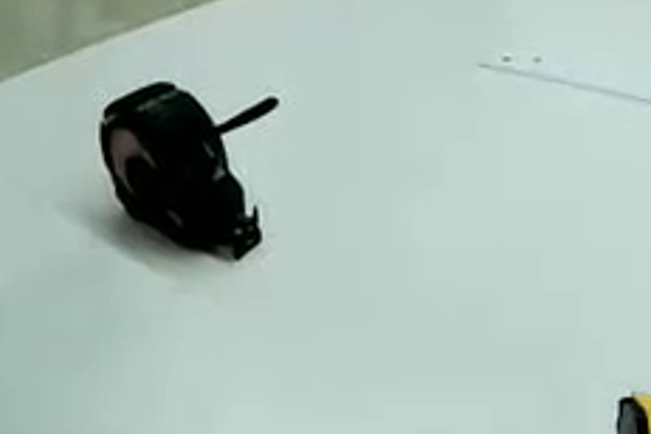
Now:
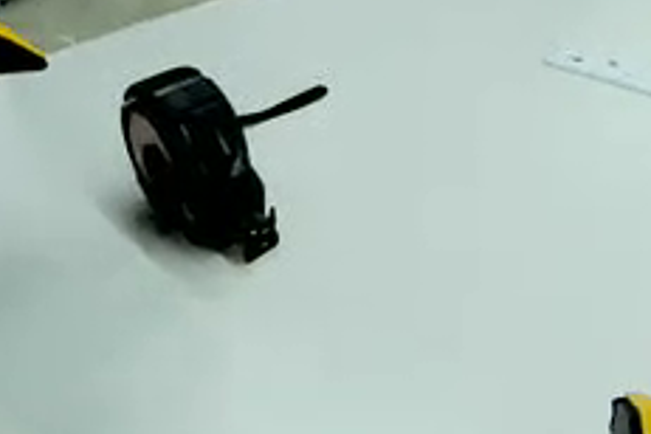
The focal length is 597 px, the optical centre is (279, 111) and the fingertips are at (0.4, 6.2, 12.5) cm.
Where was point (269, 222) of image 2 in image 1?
[252, 222]
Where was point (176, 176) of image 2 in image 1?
[161, 183]
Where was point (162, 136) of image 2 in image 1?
[147, 147]
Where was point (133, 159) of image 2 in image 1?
[113, 172]
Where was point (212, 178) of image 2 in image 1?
[196, 184]
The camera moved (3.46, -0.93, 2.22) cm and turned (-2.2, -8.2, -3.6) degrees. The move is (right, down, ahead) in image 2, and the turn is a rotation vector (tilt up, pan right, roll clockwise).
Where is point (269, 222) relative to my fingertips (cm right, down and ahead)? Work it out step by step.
Match in image 1: (252, 222)
Lens distortion: small
With the camera's turn undone = (252, 222) rotated by (2.2, 8.2, 3.6) degrees = (331, 199)
Shift in x = 331 - 269 = 62 px
Pixels from centre = 331 - 279 = 52 px
Depth = (focal length * move right - pixels from centre * move ahead) / shift = (597 * 3.46 - 52 * 2.22) / 62 = (2065.62 - 115.44) / 62 = 1950.18 / 62 = 31.5 cm
Right of the camera = (x - centre x) * depth / focal length = (269 - 279) * 31.5 / 597 = -0.5 cm
Down from the camera = (y - centre y) * depth / focal length = (222 - 111) * 31.5 / 597 = 5.9 cm
Offset = (right, down, depth) - fingertips = (-0.5, 5.9, 31.5) - (0.4, 6.2, 12.5) = (-0.9, -0.3, 19.0) cm
Is that point where the fingertips would close? no
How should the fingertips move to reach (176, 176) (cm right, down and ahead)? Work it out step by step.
Match in image 1: (161, 183)
Lens distortion: small
With the camera's turn undone = (161, 183) rotated by (2.2, 8.2, 3.6) degrees = (245, 154)
Shift in x = 245 - 176 = 69 px
Pixels from centre = 245 - 279 = -34 px
Depth = (focal length * move right - pixels from centre * move ahead) / shift = (597 * 3.46 - (-34) * 2.22) / 69 = (2065.62 - (-75.48)) / 69 = 2141.1 / 69 = 31.0 cm
Right of the camera = (x - centre x) * depth / focal length = (176 - 279) * 31.0 / 597 = -5.3 cm
Down from the camera = (y - centre y) * depth / focal length = (176 - 111) * 31.0 / 597 = 3.4 cm
Offset = (right, down, depth) - fingertips = (-5.3, 3.4, 31.0) - (0.4, 6.2, 12.5) = (-5.7, -2.8, 18.5) cm
Is that point where the fingertips would close? no
